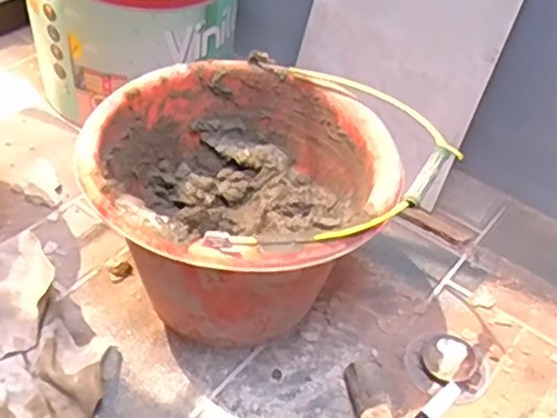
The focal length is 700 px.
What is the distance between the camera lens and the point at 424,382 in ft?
2.265

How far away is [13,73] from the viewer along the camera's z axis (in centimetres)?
101.6

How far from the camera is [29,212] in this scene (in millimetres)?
815

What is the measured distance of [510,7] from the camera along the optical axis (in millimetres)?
762

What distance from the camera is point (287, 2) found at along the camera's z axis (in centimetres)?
108.6

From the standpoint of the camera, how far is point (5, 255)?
673mm

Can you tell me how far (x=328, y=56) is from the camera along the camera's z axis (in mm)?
904

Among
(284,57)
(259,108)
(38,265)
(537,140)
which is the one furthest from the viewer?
(284,57)

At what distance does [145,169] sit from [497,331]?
414 mm

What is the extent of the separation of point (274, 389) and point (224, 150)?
264 mm

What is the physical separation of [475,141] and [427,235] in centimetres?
16.9

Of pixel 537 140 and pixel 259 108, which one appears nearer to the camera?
pixel 259 108

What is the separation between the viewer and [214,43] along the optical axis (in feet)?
2.912

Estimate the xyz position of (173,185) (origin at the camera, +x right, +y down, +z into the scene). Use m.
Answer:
(-0.112, -0.026, 0.745)

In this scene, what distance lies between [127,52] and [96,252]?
0.247 meters

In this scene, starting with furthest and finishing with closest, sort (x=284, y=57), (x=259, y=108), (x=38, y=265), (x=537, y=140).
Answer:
(x=284, y=57), (x=537, y=140), (x=259, y=108), (x=38, y=265)

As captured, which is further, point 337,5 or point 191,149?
point 337,5

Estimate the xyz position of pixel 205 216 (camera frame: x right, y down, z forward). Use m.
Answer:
(-0.074, 0.007, 0.699)

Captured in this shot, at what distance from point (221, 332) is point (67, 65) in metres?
0.409

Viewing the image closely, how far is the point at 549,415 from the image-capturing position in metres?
0.689

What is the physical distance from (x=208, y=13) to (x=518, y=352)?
0.531 metres

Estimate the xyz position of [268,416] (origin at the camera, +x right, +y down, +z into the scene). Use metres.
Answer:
(-0.009, 0.194, 0.651)

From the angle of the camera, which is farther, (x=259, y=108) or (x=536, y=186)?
(x=536, y=186)
